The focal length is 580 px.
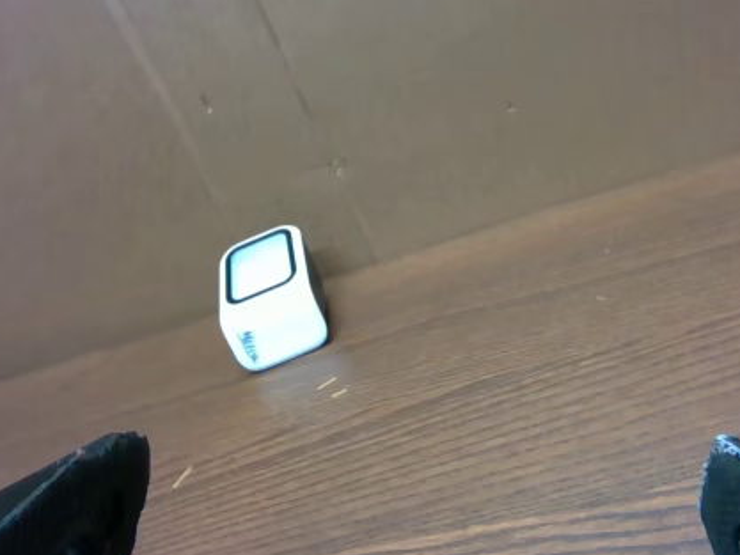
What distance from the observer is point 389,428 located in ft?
1.338

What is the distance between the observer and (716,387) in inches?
12.37

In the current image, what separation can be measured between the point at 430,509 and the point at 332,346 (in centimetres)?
23.0

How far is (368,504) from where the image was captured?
1.161 feet

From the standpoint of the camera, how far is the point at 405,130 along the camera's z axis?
0.593m

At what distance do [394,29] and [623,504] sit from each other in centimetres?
45.4

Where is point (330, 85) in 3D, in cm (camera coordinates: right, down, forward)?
(-3.8, -19.5, 58.4)

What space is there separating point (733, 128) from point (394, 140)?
1.114 feet

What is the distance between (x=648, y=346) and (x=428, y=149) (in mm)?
318

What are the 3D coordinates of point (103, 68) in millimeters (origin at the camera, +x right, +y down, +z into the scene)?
(-276, -219, 616)

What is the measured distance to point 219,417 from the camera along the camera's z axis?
0.513 m

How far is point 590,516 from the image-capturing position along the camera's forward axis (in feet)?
0.927

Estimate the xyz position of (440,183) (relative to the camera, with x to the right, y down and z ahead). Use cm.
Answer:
(7.7, -10.1, 61.3)

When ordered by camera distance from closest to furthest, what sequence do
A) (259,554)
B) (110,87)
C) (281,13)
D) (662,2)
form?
(259,554) → (662,2) → (281,13) → (110,87)

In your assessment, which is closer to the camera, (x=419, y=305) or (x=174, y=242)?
(x=419, y=305)

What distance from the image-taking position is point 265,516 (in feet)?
1.257

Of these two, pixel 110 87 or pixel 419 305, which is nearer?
pixel 419 305

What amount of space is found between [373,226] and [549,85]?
0.783 ft

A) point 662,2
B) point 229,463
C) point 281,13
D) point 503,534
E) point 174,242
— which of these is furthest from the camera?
point 174,242

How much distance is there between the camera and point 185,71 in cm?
60.3

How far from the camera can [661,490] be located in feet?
0.910

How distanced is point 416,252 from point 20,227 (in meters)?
0.485

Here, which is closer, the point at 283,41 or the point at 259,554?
the point at 259,554
